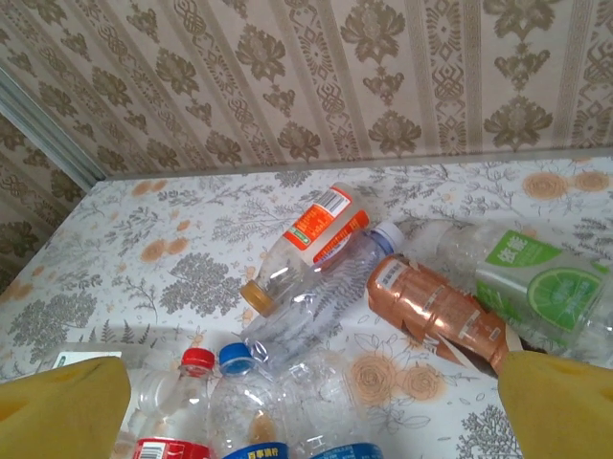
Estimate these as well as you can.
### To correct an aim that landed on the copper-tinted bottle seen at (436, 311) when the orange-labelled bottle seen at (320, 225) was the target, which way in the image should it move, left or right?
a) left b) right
a

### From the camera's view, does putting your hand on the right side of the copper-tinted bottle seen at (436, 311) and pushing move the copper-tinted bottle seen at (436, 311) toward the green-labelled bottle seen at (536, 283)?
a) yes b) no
b

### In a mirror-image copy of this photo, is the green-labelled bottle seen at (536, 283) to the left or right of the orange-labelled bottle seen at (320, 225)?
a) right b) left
b

